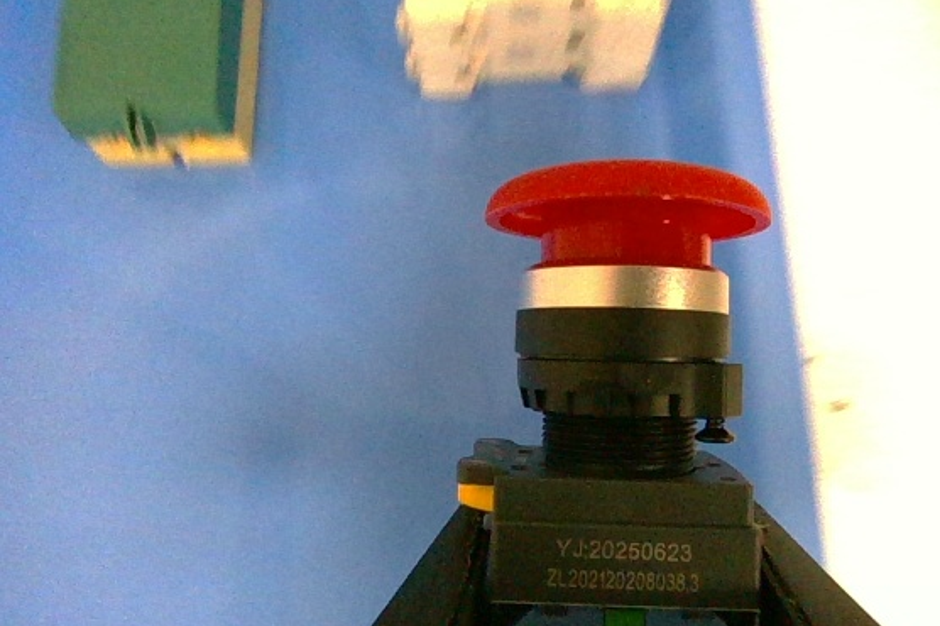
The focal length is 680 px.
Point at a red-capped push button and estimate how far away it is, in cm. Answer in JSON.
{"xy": [599, 214], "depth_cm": 8.1}
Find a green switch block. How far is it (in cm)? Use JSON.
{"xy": [163, 10], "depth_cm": 18.1}
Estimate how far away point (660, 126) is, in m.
0.217
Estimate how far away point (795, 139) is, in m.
0.221
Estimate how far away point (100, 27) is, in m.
0.179
